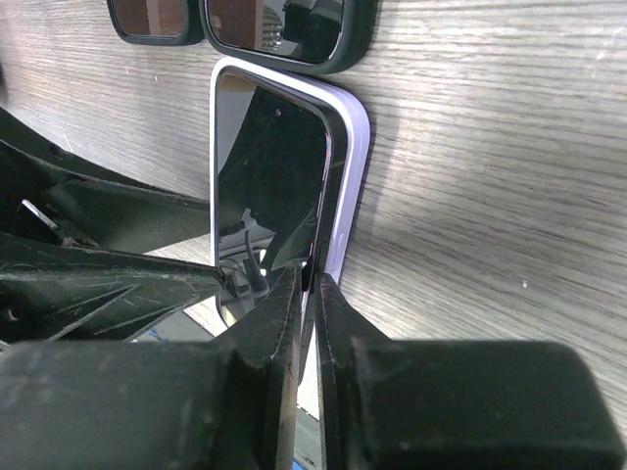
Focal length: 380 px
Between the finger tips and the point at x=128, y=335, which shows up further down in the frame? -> the point at x=128, y=335
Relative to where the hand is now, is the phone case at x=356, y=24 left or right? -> right
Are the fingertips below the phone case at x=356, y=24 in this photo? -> yes
